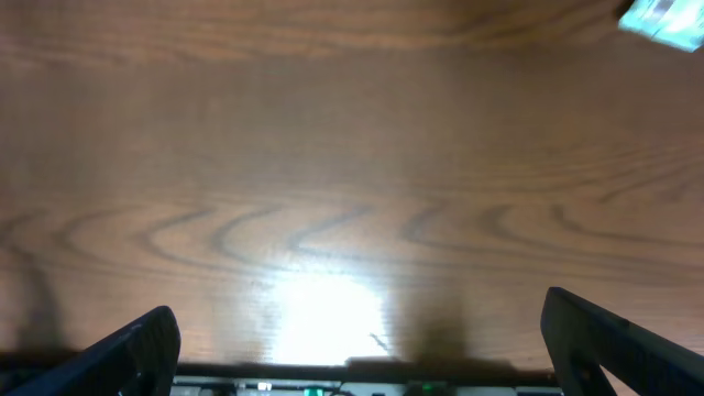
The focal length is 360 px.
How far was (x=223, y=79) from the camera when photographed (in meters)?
0.430

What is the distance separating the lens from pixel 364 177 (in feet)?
1.394

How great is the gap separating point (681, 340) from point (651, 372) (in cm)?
49.7

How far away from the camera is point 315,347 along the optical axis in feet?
1.464

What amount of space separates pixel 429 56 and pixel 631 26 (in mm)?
213

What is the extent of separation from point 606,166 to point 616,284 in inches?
5.40

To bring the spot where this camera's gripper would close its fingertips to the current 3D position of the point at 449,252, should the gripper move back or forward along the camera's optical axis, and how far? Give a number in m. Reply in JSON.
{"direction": "forward", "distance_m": 0.329}

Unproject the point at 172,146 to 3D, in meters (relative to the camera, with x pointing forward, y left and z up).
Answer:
(0.441, 0.219, 0.062)

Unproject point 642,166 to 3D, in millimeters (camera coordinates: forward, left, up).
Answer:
(398, -332, 34)

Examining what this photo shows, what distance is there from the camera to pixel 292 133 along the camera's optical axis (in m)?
0.428

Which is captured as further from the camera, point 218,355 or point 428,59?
point 218,355

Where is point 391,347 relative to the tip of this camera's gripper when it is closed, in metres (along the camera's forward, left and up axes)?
(0.344, -0.052, -0.151)

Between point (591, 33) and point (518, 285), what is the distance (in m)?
0.296

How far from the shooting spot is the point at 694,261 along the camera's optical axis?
401 mm

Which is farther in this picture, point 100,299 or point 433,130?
point 100,299

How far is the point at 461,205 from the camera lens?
418 millimetres

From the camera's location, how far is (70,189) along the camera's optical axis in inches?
17.96

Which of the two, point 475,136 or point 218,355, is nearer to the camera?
point 475,136

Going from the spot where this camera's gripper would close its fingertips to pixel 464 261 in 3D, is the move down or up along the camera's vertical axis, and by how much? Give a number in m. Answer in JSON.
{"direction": "down", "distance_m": 0.042}

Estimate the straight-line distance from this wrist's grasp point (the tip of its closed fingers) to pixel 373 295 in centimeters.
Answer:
35.2

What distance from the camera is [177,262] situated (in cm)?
45.2

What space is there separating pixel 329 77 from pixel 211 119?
0.152 metres

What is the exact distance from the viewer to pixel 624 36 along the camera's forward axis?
0.391m

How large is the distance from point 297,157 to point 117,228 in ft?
0.830

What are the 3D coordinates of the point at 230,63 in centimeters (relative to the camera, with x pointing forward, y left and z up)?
(42.8, 14.2, 16.0)
